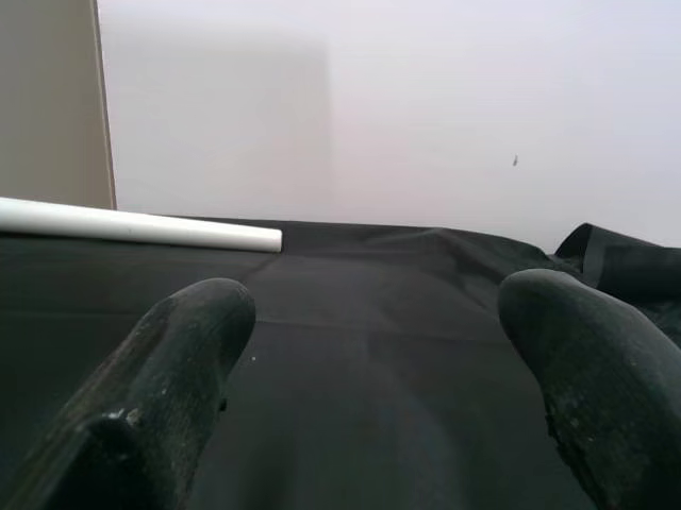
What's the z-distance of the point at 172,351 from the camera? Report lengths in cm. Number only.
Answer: 6.6
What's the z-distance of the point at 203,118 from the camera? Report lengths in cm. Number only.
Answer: 55.6
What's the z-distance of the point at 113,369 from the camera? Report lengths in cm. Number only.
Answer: 6.2
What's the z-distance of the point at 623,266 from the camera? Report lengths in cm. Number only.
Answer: 43.3
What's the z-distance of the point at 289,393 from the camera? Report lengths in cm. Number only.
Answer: 22.4
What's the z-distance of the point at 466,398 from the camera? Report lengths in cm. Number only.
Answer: 23.3
